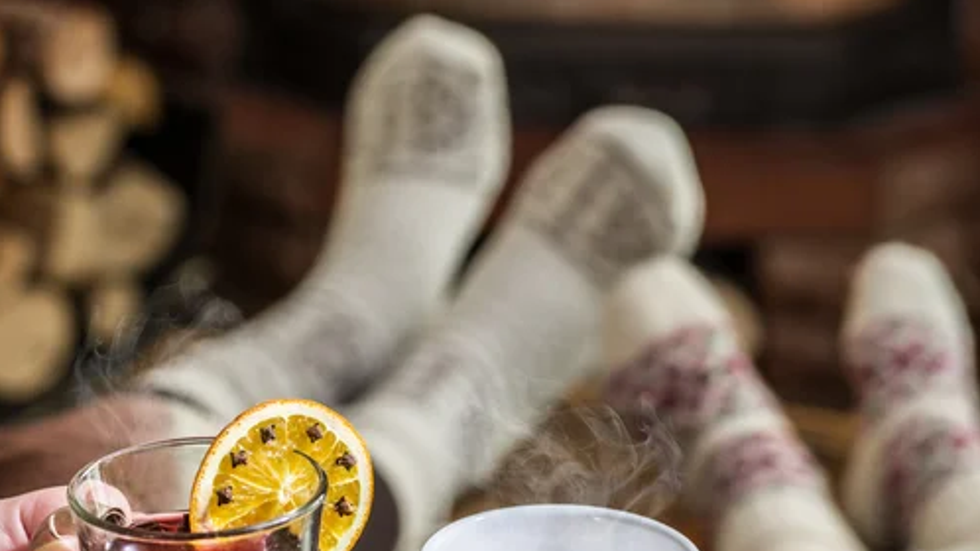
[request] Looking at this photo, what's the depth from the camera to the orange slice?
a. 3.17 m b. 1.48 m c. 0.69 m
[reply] c.
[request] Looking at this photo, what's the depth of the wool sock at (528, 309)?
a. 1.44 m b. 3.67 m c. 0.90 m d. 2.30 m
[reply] a.
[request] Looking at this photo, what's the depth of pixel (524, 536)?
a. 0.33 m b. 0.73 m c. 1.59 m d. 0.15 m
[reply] b.
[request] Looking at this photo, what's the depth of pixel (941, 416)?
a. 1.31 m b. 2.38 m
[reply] a.
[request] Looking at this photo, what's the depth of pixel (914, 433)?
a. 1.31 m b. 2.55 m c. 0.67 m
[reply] a.
